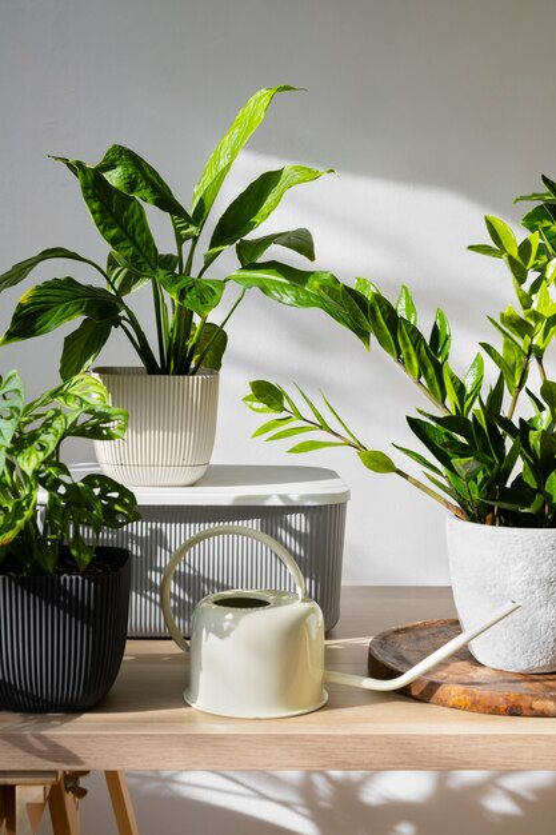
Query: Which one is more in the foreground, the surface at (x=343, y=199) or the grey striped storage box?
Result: grey striped storage box
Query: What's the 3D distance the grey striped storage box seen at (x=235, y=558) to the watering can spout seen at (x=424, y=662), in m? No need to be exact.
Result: 0.3
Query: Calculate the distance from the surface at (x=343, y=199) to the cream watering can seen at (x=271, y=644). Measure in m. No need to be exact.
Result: 0.9
